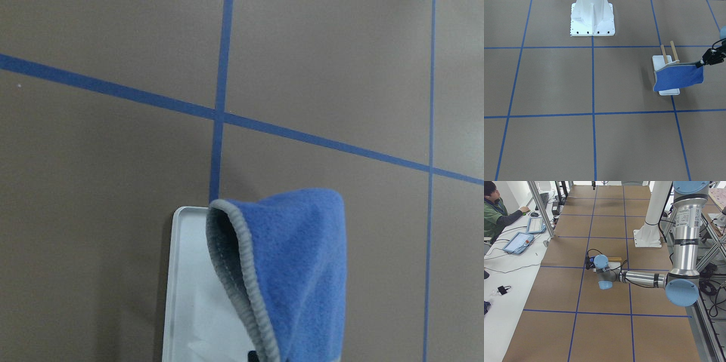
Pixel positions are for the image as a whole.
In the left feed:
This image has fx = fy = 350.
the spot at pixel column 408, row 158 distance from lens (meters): 0.516
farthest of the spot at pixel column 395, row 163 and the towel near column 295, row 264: spot at pixel column 395, row 163
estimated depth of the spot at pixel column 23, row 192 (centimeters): 23.5
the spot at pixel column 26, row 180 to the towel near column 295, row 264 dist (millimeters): 185
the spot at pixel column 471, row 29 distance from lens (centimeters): 66.2
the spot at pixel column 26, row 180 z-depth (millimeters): 236
